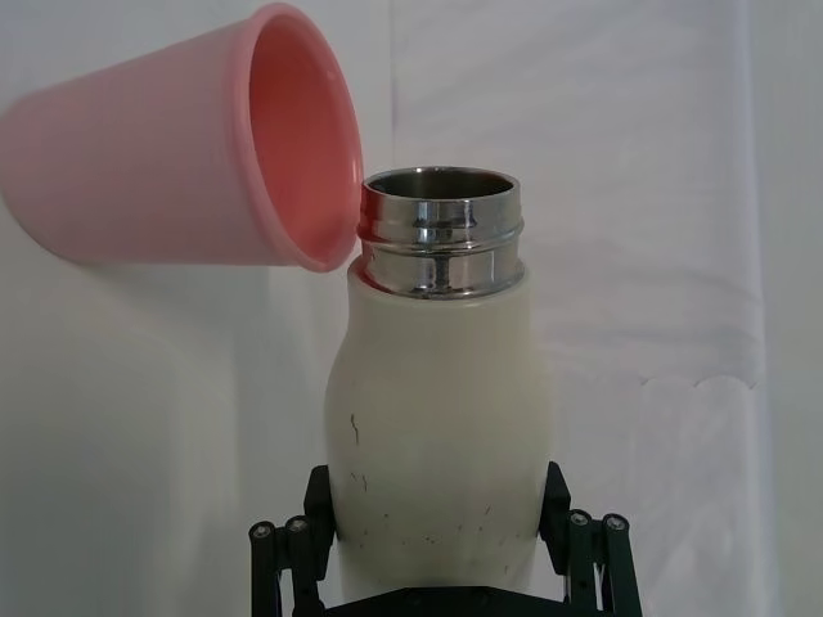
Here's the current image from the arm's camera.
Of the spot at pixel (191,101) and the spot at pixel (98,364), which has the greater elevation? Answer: the spot at pixel (191,101)
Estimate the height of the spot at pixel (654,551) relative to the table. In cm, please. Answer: approx. 20.6 centimeters
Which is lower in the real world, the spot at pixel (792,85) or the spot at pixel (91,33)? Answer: the spot at pixel (91,33)
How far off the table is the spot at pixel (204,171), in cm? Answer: approx. 7.1 centimeters
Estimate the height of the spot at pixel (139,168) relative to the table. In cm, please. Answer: approx. 5.2 centimeters
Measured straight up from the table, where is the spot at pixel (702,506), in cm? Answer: approx. 24.2 centimeters
